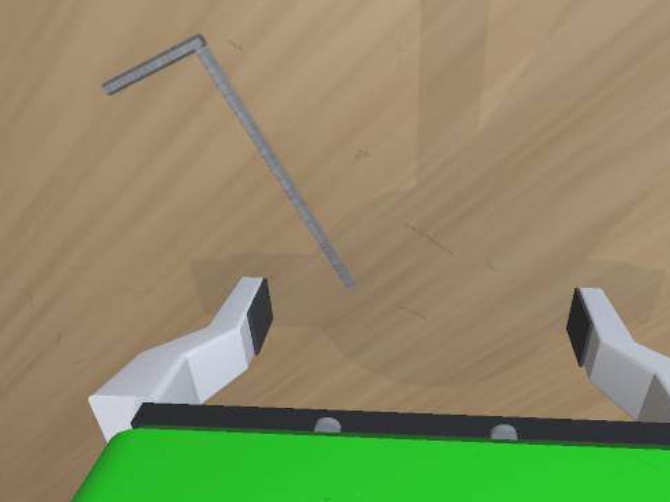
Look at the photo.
<question>Does the ray from the fingers go within 3cm of the hex key? (yes/no)</question>
<answer>no</answer>
<question>Determine whether the gripper is lined up with the spot at pixel 167,334 to a tolerance of 4cm. (yes/no)</question>
<answer>no</answer>
<question>Approach-axis distance from fingertips to the spot at pixel 167,334, please.</question>
<answer>around 0.6cm</answer>
